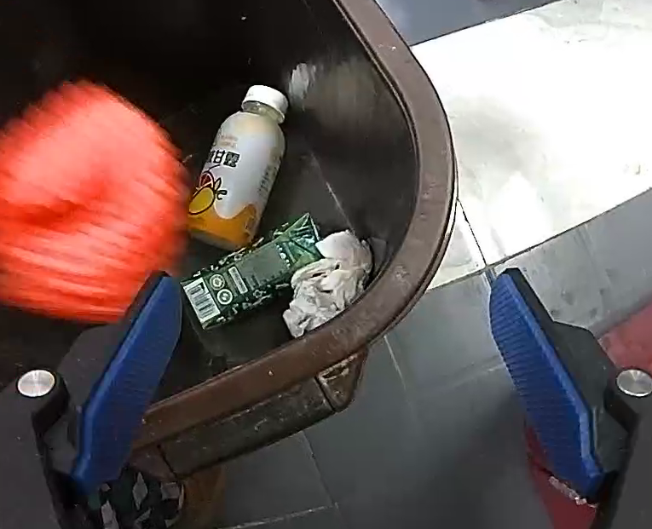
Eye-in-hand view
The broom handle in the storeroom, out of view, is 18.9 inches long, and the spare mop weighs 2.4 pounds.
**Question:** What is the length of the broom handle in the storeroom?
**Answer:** 18.9 inches

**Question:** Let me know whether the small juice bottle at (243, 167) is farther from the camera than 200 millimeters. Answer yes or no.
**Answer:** Yes.

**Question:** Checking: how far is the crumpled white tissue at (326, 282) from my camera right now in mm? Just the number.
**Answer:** 414

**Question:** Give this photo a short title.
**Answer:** Gripper Above a Waste Bin

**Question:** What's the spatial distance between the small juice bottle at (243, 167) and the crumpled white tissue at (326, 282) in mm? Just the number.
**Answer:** 115

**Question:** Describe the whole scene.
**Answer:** A gripper with two blue-padded fingers is held over a dark brown bin containing a bottle with a white cap, a green patterned carton and a crumpled white tissue. A blurry orange-red object fills the left side of the view. Grey floor tiles and a bright, pale patch of floor can be seen outside the bin.

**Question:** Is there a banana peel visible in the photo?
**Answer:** No, there isn't.

